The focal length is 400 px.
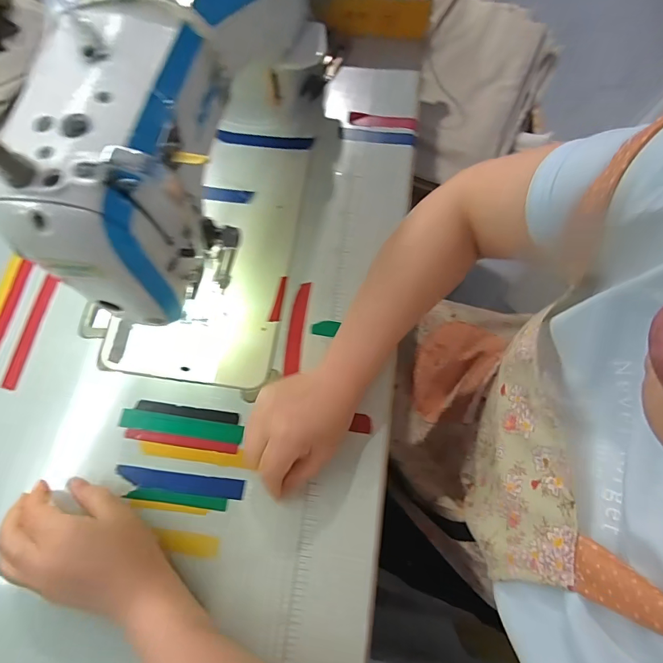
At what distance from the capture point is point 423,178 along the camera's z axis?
2.089 feet

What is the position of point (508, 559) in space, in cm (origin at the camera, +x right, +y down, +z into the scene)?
(12.0, 15.6, 27.4)

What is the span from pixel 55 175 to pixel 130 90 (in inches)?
2.66

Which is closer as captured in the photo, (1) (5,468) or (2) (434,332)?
(1) (5,468)

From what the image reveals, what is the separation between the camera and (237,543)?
357 millimetres

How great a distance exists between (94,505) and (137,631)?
0.104 meters

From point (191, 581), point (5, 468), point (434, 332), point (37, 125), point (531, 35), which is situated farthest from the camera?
point (531, 35)

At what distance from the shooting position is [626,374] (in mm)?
253

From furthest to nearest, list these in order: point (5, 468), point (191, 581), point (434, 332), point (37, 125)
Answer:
point (434, 332)
point (5, 468)
point (191, 581)
point (37, 125)

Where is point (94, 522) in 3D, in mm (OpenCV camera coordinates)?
(-190, 153, 321)

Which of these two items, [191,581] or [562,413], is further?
[191,581]

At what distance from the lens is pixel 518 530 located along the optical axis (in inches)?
10.83

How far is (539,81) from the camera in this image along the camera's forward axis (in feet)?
2.421

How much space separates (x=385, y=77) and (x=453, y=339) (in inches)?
13.98

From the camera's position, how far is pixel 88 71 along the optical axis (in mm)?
236

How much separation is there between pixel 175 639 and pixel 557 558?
0.860ft

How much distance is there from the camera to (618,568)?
0.202 m

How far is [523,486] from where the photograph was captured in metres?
0.286

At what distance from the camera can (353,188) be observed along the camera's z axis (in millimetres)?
465

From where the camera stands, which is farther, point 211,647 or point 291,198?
point 291,198

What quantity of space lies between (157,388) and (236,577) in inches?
7.43

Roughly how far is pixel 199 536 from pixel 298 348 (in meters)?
0.193

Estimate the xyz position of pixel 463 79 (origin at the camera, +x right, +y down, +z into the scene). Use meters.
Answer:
(0.235, -0.448, 0.713)
